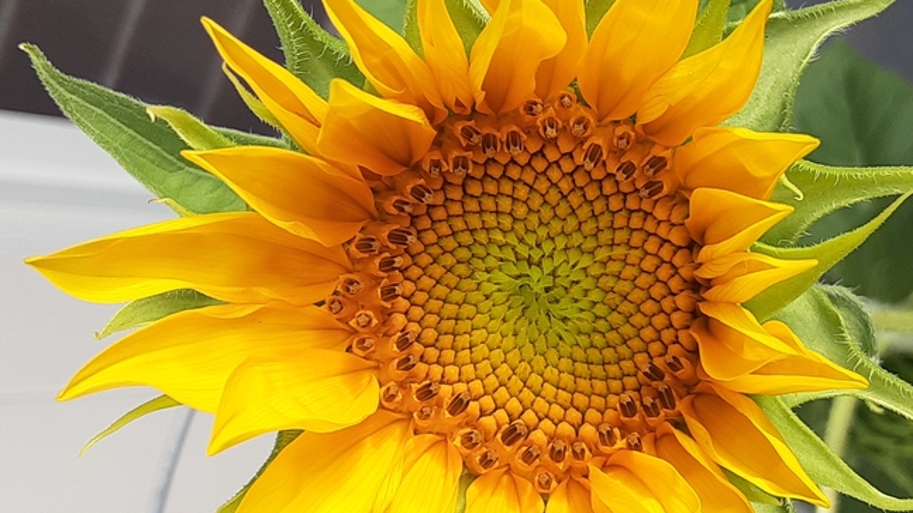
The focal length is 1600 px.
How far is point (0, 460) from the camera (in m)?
0.422
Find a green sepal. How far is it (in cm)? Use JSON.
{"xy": [868, 186], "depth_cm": 25.8}
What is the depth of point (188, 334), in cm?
26.7
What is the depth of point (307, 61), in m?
0.267
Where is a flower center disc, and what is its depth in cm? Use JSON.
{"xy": [529, 291], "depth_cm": 29.6}
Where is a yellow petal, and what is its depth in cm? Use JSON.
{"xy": [197, 262], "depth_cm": 26.7}
